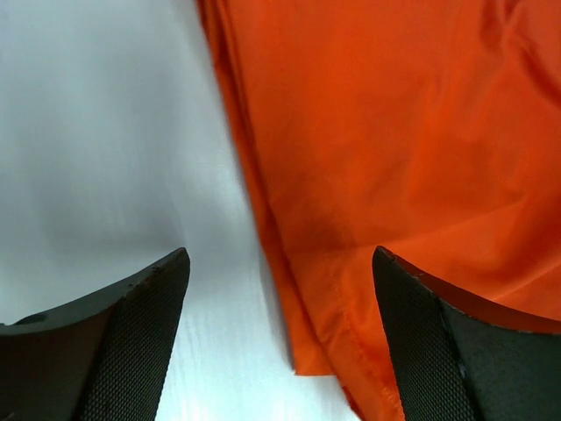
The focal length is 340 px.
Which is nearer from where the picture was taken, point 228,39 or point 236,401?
point 228,39

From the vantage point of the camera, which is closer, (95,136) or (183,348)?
(95,136)

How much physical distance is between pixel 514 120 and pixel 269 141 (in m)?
0.141

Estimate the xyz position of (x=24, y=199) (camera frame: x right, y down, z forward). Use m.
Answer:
(-0.094, -0.005, 0.125)

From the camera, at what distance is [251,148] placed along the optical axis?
15.3 centimetres

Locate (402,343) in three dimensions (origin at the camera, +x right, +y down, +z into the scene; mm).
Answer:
(41, 44, 114)

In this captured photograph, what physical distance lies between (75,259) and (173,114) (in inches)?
2.73

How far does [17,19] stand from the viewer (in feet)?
0.384

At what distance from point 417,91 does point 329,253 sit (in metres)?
0.091

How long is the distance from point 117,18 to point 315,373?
0.603ft

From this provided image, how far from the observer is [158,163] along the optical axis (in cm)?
14.1

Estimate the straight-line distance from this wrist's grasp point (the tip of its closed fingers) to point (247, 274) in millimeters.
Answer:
24

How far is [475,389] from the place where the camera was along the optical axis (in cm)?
7.1

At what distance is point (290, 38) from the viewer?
0.146 meters

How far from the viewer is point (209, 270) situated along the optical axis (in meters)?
0.157

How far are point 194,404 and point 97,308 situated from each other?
0.105 m

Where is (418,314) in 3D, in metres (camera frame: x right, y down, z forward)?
(0.040, 0.030, 0.100)

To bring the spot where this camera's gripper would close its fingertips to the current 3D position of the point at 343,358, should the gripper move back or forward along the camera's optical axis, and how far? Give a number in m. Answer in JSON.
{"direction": "forward", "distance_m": 0.026}

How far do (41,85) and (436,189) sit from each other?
7.14 inches

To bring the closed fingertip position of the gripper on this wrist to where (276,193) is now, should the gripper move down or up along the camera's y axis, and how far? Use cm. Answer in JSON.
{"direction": "up", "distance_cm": 2.6}

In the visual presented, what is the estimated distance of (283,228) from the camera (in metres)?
0.162

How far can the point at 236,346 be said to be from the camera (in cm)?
16.7

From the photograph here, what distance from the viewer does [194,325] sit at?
0.157 m

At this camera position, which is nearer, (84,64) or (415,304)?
(415,304)

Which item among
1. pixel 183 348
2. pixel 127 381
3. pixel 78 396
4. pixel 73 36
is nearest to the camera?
pixel 78 396

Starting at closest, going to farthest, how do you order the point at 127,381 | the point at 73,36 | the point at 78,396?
the point at 78,396
the point at 127,381
the point at 73,36

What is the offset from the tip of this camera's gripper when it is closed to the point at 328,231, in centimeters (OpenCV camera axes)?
(2.5, -0.9, 1.5)
